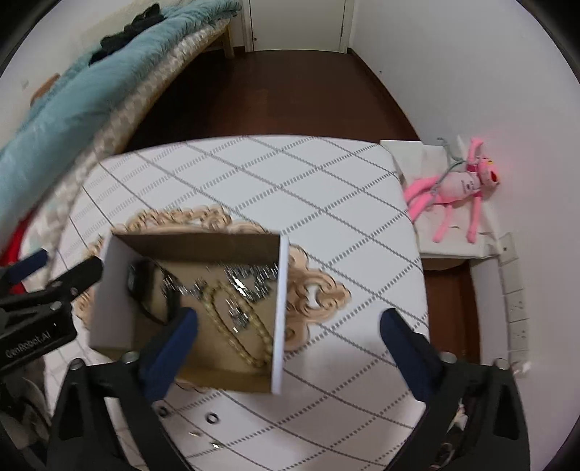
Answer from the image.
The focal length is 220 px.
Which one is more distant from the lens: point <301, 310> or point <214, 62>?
Point <214, 62>
